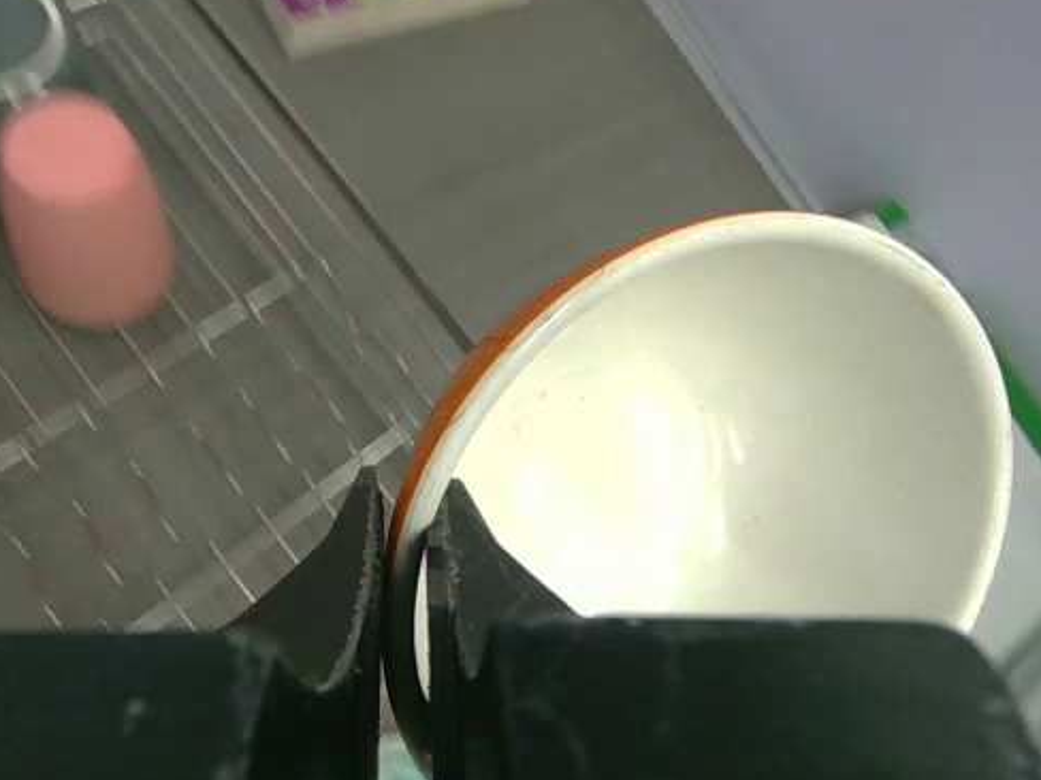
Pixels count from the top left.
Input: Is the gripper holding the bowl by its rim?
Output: Yes, it is
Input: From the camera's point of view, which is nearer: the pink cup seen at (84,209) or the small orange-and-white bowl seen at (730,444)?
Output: The small orange-and-white bowl
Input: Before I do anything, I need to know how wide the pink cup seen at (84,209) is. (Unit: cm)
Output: Approx. 7 cm
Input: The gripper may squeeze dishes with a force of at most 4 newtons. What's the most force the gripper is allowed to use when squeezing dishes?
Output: 4 newtons
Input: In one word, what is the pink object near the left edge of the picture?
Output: Cup
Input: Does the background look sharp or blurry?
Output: Somewhat blurry
